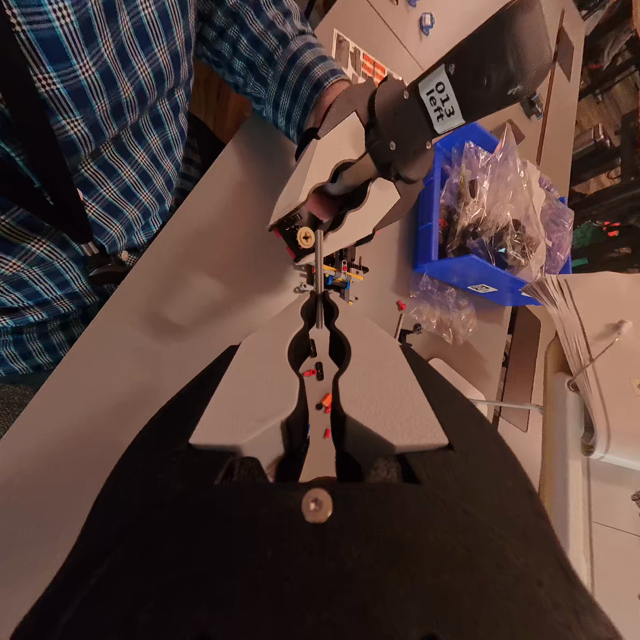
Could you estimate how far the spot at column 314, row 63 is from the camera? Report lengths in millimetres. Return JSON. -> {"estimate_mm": 265}
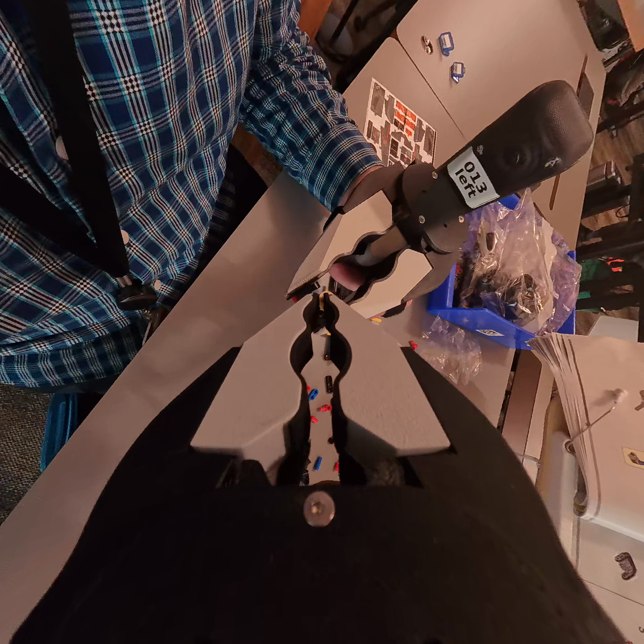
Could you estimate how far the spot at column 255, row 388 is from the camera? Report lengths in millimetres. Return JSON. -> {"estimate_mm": 78}
